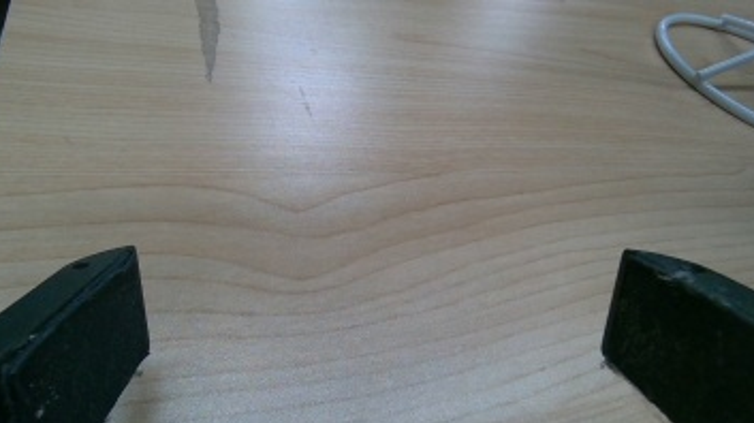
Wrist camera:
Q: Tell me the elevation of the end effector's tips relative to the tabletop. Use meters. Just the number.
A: 0.021
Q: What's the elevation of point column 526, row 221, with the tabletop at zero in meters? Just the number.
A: 0.000
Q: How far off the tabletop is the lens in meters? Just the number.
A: 0.109
